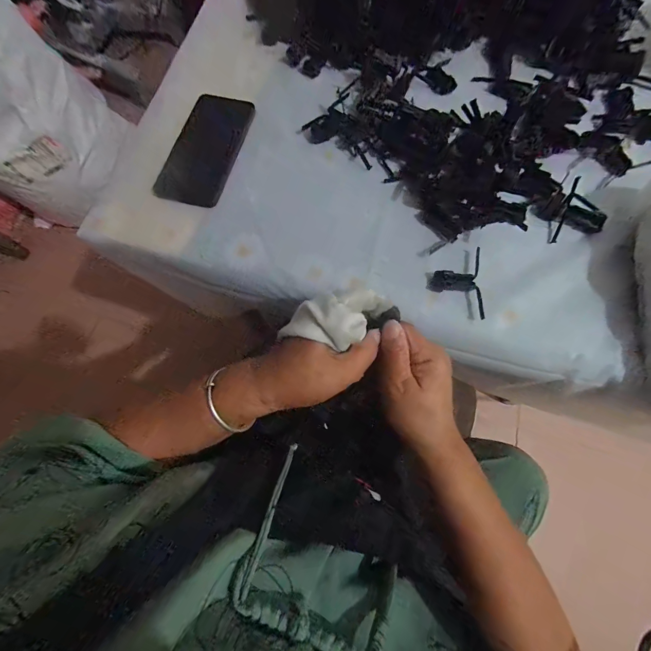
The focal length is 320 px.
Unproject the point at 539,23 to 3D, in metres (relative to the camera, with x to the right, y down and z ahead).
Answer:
(0.304, -0.429, 0.458)

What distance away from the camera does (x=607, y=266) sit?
14.22 inches

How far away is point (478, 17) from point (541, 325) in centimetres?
46.7

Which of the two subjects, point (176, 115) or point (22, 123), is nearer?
point (176, 115)

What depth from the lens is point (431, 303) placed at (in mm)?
354

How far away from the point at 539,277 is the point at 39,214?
1.086 metres

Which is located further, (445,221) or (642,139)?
(642,139)

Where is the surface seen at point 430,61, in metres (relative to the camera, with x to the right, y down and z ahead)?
(0.149, -0.374, 0.457)

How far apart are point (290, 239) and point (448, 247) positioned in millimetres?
185

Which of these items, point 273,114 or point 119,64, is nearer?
point 273,114

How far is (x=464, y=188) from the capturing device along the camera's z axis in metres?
0.382

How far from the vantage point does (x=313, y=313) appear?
242 mm

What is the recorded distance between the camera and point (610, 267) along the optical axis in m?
0.360

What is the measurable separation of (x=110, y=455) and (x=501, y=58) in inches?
26.67

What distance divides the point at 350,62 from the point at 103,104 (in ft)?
2.329

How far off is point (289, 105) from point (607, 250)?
431 mm

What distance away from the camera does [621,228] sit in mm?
368

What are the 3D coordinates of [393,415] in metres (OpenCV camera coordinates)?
(0.055, 0.073, 0.263)

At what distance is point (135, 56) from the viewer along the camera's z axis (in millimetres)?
1186

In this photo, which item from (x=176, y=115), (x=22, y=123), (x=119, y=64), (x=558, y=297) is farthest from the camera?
(x=119, y=64)

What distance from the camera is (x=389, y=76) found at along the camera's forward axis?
1.423 feet

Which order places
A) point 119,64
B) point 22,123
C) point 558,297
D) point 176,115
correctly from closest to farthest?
point 558,297 → point 176,115 → point 22,123 → point 119,64

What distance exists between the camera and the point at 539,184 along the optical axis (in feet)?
1.265
